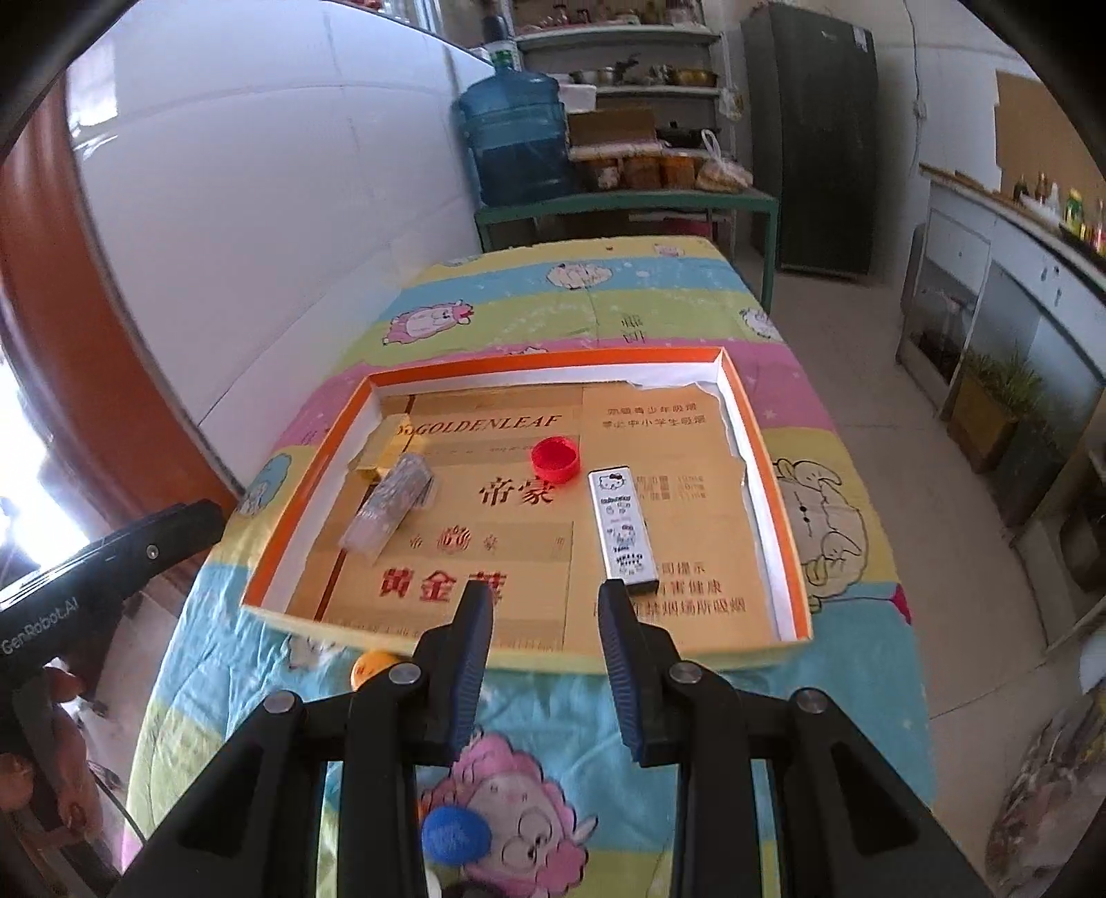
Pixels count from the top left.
Nearer to camera: the red cap at pixel (554, 459), or the blue cap at pixel (455, 834)?

blue cap

the red cap at pixel (554, 459), width
Use centimetres.

3.0

The red cap at pixel (554, 459) is how far from the blue cap at pixel (455, 834) in centimetres?

22.0

